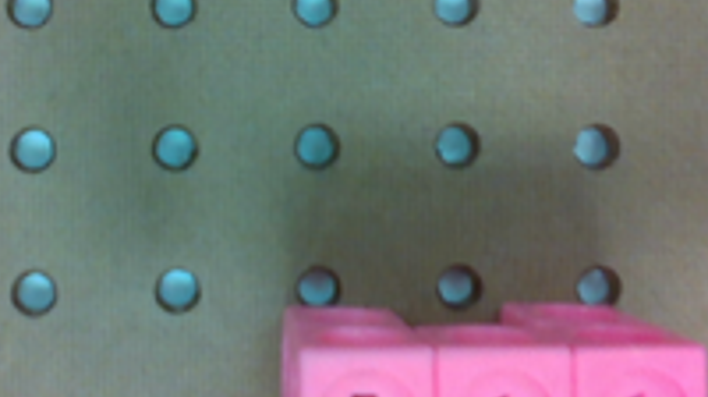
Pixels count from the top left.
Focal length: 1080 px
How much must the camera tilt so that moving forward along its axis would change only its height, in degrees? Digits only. 8
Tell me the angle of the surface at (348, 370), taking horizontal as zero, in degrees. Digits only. 2
